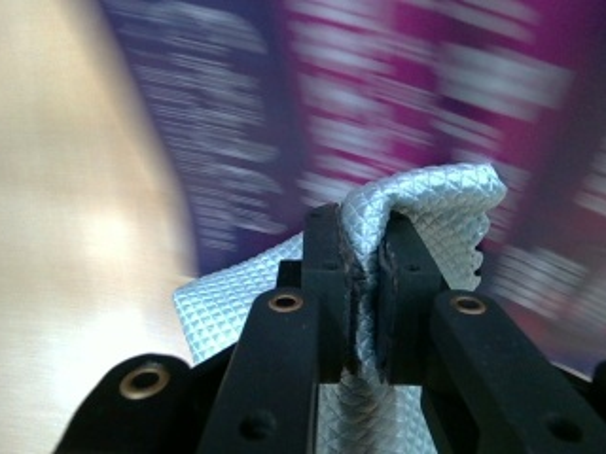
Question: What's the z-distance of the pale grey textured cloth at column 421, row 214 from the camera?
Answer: around 0.106 m

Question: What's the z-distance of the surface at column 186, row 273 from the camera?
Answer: around 0.174 m

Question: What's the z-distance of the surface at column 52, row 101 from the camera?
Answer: around 0.206 m

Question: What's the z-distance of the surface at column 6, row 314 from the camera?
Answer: around 0.163 m

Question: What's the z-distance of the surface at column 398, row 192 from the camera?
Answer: around 0.097 m

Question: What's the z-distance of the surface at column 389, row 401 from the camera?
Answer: around 0.091 m

